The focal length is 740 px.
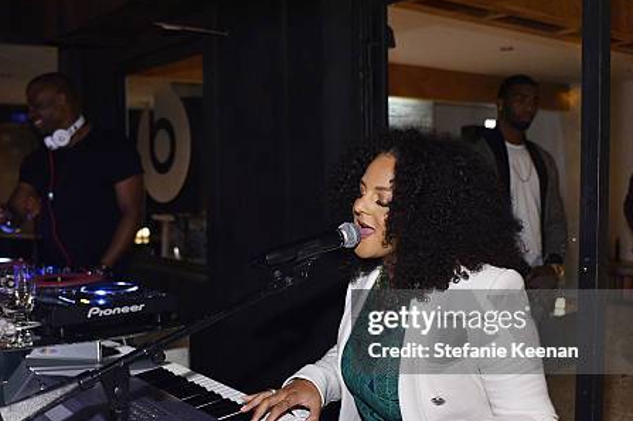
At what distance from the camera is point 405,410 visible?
5.21ft

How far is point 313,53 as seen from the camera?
10.8 feet

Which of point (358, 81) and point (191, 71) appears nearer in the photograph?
point (358, 81)

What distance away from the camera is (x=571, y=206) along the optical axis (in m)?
5.22

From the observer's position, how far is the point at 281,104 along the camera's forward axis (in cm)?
349

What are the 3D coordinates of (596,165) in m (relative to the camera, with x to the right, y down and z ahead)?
(0.83, -0.13, 2.24)

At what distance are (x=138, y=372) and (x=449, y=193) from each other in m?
0.89

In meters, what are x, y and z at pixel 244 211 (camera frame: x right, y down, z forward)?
(-0.37, 0.01, 3.74)

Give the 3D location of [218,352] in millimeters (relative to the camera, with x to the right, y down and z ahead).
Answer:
(-529, 767, 3938)

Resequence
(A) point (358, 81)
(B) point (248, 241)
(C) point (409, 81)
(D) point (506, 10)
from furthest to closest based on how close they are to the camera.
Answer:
1. (C) point (409, 81)
2. (D) point (506, 10)
3. (B) point (248, 241)
4. (A) point (358, 81)

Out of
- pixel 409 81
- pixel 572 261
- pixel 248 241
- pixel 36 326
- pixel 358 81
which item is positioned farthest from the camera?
pixel 409 81

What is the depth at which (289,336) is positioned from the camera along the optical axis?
3.49 meters

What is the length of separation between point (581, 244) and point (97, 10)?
111 inches

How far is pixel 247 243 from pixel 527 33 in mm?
2840

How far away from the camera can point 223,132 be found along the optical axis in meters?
3.87

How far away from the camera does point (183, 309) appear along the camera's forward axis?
4368mm

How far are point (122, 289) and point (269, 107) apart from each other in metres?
1.70

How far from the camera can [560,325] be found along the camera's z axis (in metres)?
4.95

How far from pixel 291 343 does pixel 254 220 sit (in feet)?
2.12

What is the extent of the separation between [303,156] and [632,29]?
9.65 ft

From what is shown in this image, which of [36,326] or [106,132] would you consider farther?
[106,132]

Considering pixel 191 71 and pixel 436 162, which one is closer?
pixel 436 162

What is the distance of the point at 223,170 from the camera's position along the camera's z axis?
388 cm
